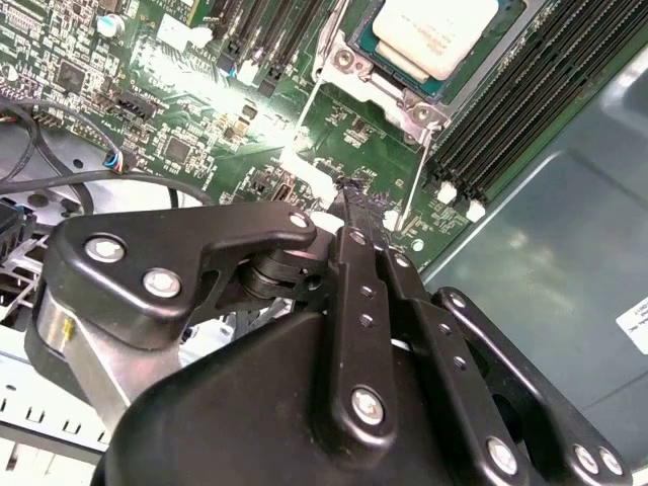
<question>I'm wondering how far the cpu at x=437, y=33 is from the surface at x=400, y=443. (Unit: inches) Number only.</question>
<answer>6.6</answer>
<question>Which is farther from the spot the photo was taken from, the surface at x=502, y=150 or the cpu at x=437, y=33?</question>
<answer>surface at x=502, y=150</answer>
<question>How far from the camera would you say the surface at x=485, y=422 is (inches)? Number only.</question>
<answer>2.8</answer>
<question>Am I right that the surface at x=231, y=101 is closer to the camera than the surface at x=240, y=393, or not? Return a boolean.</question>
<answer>False</answer>
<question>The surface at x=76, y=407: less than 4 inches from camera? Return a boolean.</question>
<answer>False</answer>
